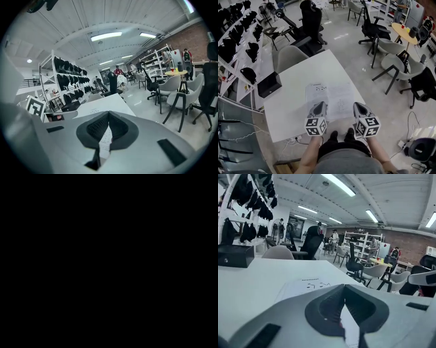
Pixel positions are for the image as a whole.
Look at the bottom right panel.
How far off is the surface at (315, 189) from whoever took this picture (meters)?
1.940 m
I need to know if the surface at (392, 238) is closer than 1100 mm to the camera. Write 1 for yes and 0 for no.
0
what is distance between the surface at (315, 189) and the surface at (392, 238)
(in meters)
4.611 m
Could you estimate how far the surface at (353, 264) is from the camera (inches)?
59.8 in
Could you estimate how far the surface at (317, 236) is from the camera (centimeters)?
106.1 cm
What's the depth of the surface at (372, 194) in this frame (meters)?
1.334 m
